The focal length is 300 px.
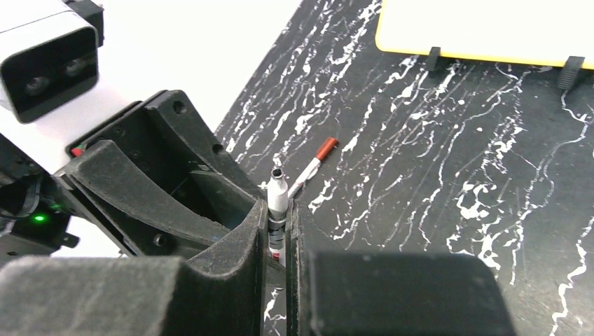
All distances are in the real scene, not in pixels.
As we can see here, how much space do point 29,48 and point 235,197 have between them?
10.8 centimetres

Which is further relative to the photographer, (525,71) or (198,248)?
(525,71)

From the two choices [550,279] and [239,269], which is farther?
[550,279]

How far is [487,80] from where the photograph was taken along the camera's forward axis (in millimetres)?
372

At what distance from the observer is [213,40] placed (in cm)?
68.9

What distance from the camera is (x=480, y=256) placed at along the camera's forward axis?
0.963ft

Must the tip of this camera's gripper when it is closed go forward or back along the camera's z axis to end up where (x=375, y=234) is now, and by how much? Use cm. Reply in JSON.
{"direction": "forward", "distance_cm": 22.0}

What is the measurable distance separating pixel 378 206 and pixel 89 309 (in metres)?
0.375

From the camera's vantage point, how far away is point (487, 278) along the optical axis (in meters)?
0.032

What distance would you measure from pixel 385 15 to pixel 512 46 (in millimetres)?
189

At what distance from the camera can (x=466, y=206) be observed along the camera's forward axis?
12.68 inches

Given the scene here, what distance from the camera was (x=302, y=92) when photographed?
0.585 metres

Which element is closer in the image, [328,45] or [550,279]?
[550,279]

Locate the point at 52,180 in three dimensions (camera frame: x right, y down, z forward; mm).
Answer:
(-168, 7, 206)

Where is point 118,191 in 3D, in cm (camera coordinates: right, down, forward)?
(-8.2, 0.9, 13.8)

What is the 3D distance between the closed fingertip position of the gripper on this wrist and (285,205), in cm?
2.6

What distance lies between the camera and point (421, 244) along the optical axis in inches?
13.04

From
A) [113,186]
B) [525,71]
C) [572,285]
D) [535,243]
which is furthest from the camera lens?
[525,71]

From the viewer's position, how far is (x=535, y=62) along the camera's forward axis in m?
0.320

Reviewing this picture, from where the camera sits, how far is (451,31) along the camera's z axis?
382 millimetres

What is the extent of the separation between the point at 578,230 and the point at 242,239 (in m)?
0.311

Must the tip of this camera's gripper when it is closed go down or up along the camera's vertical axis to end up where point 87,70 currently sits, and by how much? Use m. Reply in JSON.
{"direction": "up", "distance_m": 0.065}

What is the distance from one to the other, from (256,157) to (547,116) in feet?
1.414

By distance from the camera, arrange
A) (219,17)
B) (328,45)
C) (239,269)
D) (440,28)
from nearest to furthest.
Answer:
(239,269) < (440,28) < (328,45) < (219,17)

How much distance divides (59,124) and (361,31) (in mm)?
538

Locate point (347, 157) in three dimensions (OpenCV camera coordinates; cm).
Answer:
(7.4, -2.1, 44.9)

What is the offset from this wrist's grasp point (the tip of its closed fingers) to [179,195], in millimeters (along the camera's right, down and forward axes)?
(-61, -3, 29)
